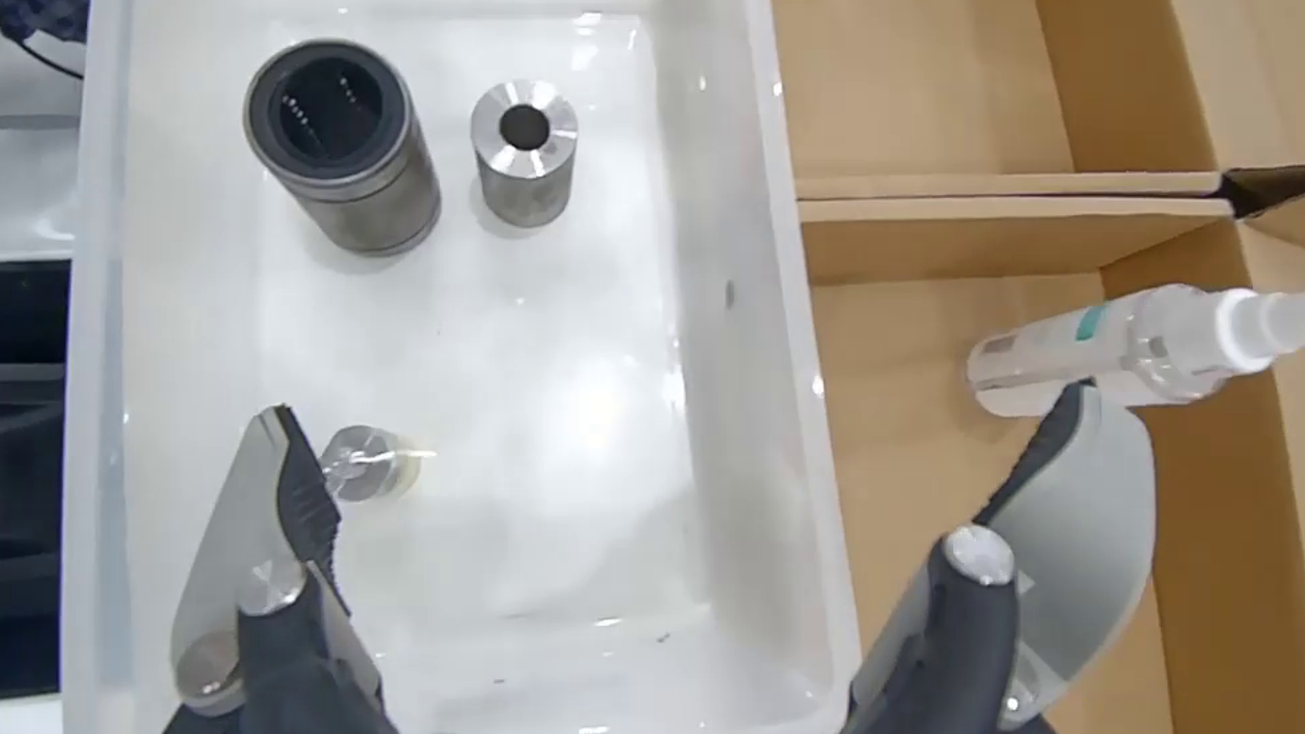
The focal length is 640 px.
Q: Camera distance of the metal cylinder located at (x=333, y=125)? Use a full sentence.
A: Measured from the camera, the metal cylinder located at (x=333, y=125) is 0.230 m away.
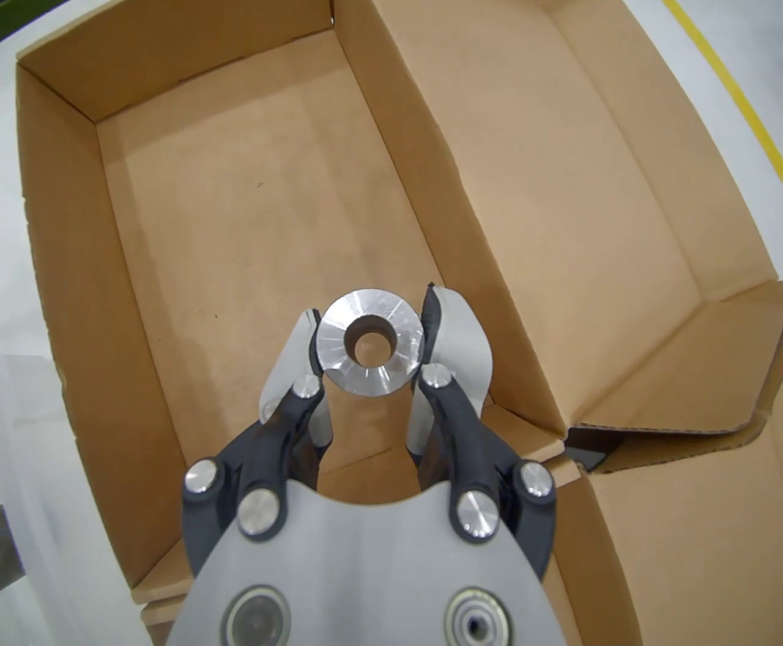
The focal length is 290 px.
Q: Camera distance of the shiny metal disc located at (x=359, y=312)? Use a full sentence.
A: Measured from the camera, the shiny metal disc located at (x=359, y=312) is 0.112 m away.
